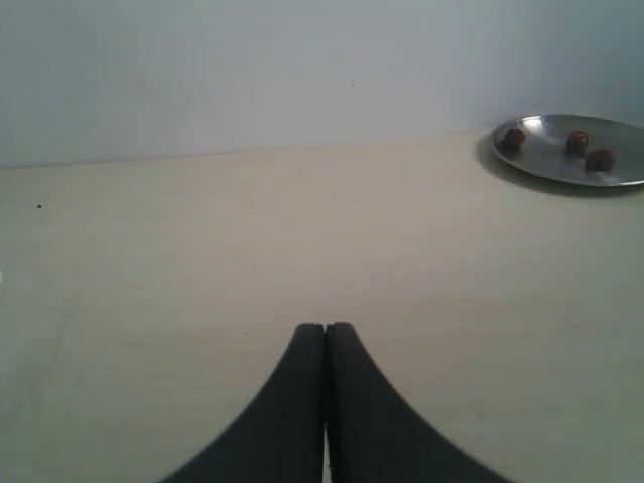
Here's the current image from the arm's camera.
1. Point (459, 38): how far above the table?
approx. 12.3 centimetres
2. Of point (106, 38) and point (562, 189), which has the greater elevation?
point (106, 38)
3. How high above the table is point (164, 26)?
approx. 14.9 centimetres
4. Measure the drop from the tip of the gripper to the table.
approx. 17.6 centimetres
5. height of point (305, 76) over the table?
approx. 8.5 centimetres
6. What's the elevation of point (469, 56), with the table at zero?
approx. 10.1 centimetres
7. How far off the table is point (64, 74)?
approx. 9.8 centimetres
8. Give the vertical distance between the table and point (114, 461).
approx. 0.0 centimetres
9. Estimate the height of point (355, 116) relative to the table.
approx. 2.8 centimetres
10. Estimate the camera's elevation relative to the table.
approx. 26.9 centimetres
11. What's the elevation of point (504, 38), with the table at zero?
approx. 12.0 centimetres
